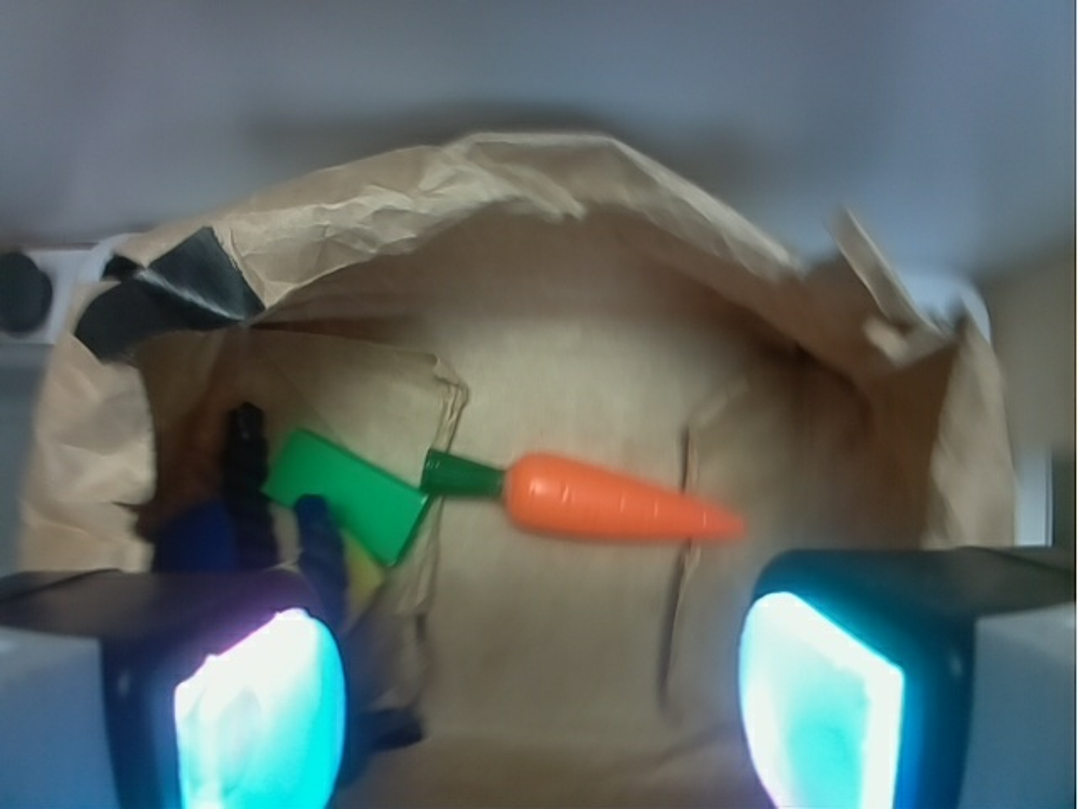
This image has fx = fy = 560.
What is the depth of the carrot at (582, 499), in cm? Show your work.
Real size ≈ 12.4 cm
Endpoints: (425, 473), (742, 526)
Size in pixels = √((742 - 425)² + (526 - 473)²) = 321 px
Distance from the camera = focal length × real size / size in pixels = 560 × 12.4 / 321 = 21.6 cm
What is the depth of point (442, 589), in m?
0.220
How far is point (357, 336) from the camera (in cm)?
22.6
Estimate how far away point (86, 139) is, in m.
0.180
